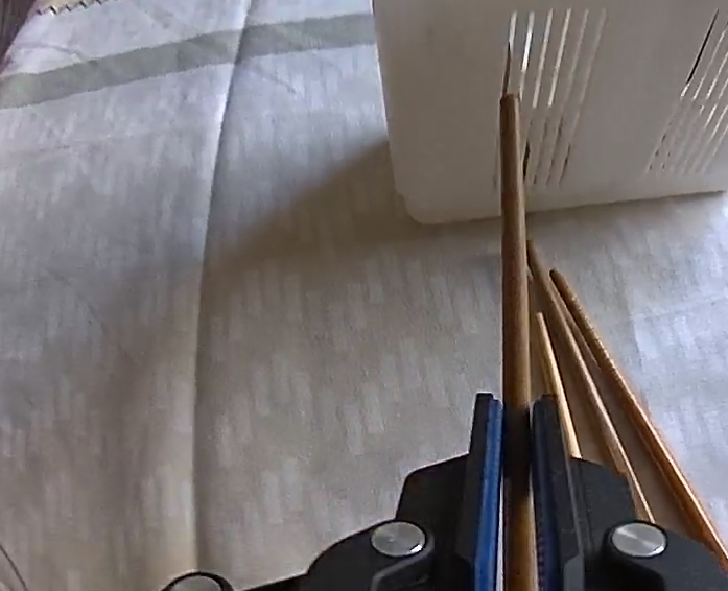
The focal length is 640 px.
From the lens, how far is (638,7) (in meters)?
0.131

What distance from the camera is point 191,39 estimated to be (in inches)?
11.25

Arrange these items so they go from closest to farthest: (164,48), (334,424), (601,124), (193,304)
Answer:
(601,124)
(334,424)
(193,304)
(164,48)

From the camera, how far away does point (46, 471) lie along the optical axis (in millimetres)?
202

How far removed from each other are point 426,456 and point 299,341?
56 mm

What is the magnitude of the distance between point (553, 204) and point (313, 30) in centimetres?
14.2

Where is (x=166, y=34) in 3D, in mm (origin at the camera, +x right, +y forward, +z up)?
(-103, 290, 124)

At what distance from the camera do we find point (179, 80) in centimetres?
27.3

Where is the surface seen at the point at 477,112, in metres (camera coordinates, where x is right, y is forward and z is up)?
(0.030, 0.168, 0.050)

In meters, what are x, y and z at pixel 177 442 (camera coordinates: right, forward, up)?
(-0.063, 0.202, -0.047)

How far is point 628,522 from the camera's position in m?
0.081

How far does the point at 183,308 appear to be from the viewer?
222mm

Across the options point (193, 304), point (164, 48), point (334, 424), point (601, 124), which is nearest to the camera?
point (601, 124)

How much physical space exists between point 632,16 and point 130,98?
8.77 inches

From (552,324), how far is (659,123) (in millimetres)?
72

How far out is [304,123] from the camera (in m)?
0.252

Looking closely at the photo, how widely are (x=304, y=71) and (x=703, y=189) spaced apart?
0.171 metres

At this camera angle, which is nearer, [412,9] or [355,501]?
[412,9]

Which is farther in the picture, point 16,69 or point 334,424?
point 16,69

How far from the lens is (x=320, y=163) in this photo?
9.55 inches

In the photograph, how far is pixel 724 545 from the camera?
6.29 inches

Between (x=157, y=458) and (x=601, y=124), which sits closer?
(x=601, y=124)

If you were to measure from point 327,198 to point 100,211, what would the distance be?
0.096m
